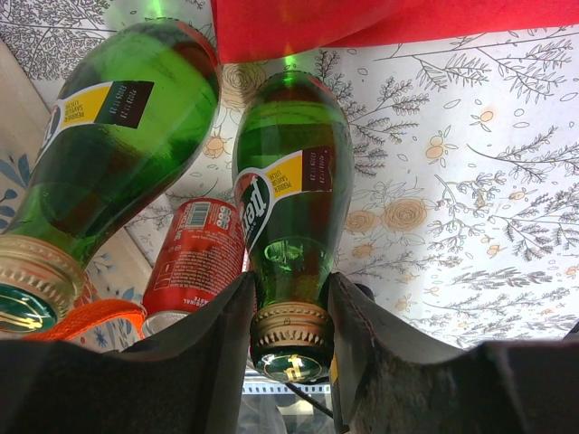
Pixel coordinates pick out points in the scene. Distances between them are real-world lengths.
distance from point column 265, row 160 to point column 47, row 264 is roughly 3.7 inches
Of point column 559, row 120 and point column 184, row 133, the one farther from the camera is point column 559, row 120.
Between point column 47, row 264 and point column 118, row 200, the greater distance from the camera belongs to point column 118, row 200.
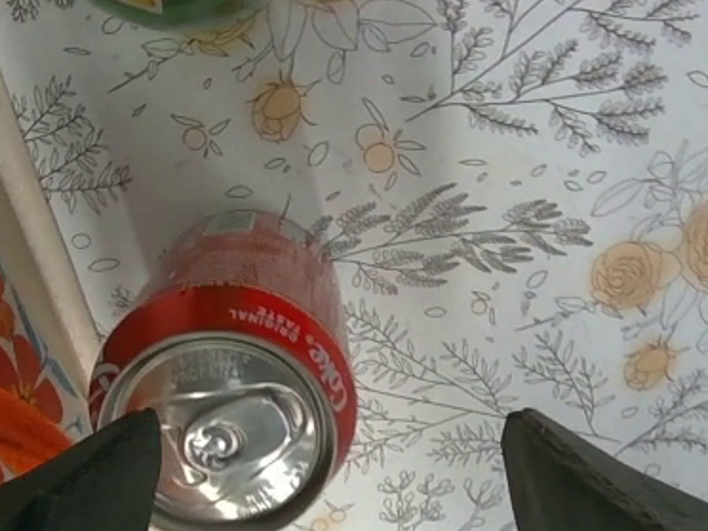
distance from point column 680, row 109 to point column 56, row 206 is roughly 8.8 inches
Of point column 183, row 400 and point column 398, row 84, the one farther from the camera is point column 398, row 84.
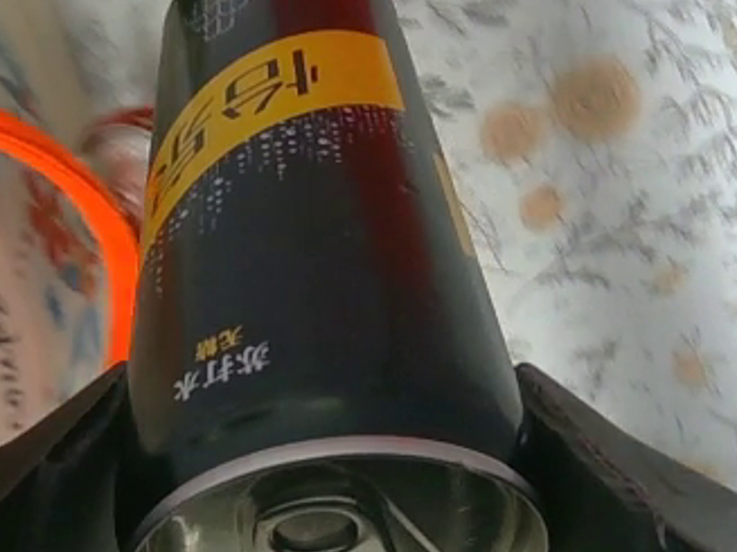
distance from point column 562, row 12 to point column 136, row 494 is roughly 13.9 inches
Of point column 136, row 494 and point column 41, row 251, the one farther from the camera is point column 41, row 251.
